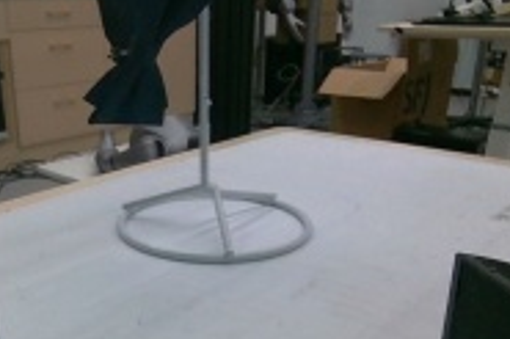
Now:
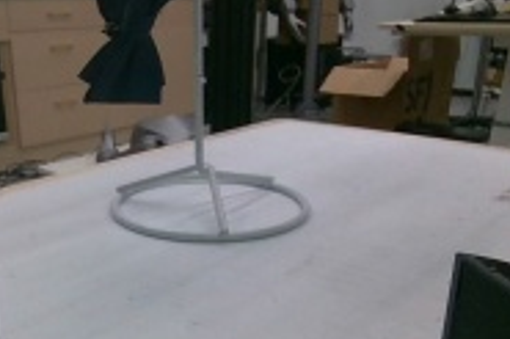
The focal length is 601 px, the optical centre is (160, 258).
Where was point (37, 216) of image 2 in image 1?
[44, 234]
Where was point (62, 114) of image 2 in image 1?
[60, 113]
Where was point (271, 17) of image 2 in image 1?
[270, 16]
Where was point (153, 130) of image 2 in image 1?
[151, 130]
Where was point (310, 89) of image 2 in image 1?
[308, 89]
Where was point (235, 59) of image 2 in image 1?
[235, 62]
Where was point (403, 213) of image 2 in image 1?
[404, 232]
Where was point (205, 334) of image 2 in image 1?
out of view
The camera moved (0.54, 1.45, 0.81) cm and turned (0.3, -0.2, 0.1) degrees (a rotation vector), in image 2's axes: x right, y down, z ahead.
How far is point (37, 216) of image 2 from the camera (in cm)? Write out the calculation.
Match in image 1: (44, 234)
Lens distortion: small
With the camera's turn undone = (44, 234) rotated by (-0.3, 0.2, -0.1) degrees = (46, 237)
Parallax in y = 237 - 216 = 21 px
Pixels from centre = 237 - 258 = -21 px
Depth = (focal length × move down - pixels from centre × move ahead) / parallax = (601 × 1.45 - (-21) × 0.81) / 21 = (871.45 - (-17.01)) / 21 = 888.46 / 21 = 42.3 cm
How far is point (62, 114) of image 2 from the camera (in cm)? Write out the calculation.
Match in image 1: (60, 113)
Lens distortion: small
With the camera's turn undone = (60, 113) rotated by (-0.3, 0.2, -0.1) degrees = (62, 117)
Parallax in y = 117 - 114 = 3 px, too small to triangulate
Depth ≈ 305.8 cm
